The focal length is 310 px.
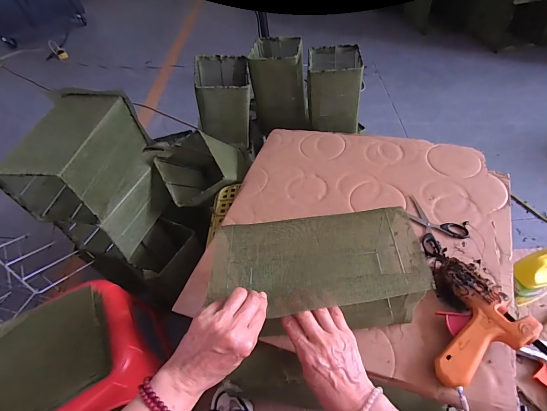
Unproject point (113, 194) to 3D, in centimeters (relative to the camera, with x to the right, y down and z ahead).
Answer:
(-34.9, -2.3, 70.7)

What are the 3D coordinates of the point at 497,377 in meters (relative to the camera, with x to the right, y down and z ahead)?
(0.328, 0.251, 0.421)

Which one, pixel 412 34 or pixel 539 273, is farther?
pixel 412 34

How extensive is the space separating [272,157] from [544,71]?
1661 millimetres

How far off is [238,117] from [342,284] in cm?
64.1

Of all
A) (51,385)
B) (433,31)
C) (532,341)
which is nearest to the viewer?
(532,341)

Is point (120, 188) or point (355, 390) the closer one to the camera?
point (355, 390)

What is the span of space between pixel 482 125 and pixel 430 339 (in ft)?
3.760

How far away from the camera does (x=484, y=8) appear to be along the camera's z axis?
1.603m

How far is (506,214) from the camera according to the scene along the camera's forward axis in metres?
0.587

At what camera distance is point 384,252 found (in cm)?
41.0

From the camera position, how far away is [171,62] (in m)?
2.022

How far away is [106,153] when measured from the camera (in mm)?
677

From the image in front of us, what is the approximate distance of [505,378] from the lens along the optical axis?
1.373 feet

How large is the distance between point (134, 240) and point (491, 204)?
807 millimetres

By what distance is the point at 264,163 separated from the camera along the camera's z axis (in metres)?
0.792

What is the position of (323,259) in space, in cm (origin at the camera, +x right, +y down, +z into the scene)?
(7.1, 7.5, 42.3)

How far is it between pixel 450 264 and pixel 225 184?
517 mm

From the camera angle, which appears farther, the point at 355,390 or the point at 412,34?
the point at 412,34

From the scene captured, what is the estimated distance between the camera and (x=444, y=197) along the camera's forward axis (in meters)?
0.626

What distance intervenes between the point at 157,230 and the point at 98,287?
0.254 metres

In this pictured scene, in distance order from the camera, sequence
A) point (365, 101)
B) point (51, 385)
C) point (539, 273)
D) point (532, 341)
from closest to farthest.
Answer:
1. point (532, 341)
2. point (51, 385)
3. point (539, 273)
4. point (365, 101)

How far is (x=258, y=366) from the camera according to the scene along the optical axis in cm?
76.7
